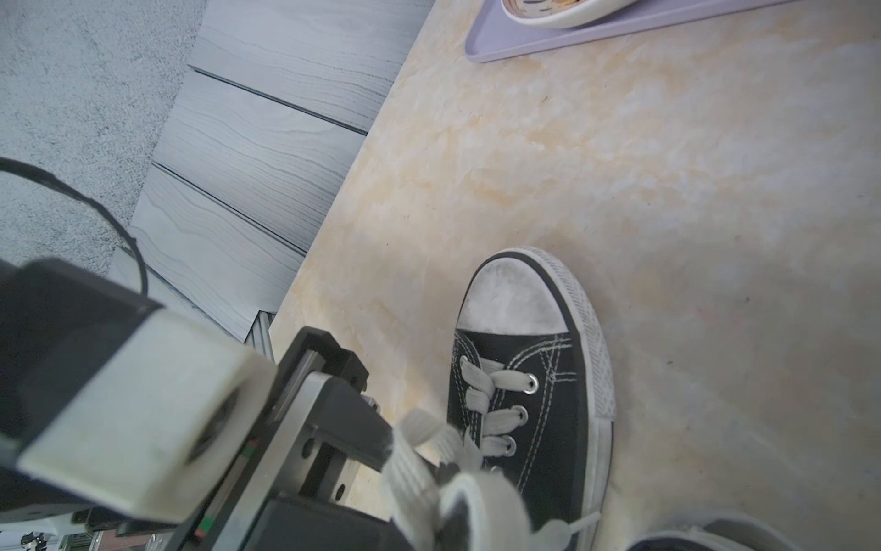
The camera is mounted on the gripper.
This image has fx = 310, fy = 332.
how much to nudge the hand left or right for the shoe located at column 530, row 402
Measure in inches. Answer: Right 1.8 in.
How far should the hand move laterally to line up with the lilac tray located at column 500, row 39? Measure in inches. Answer: Right 2.4 in.
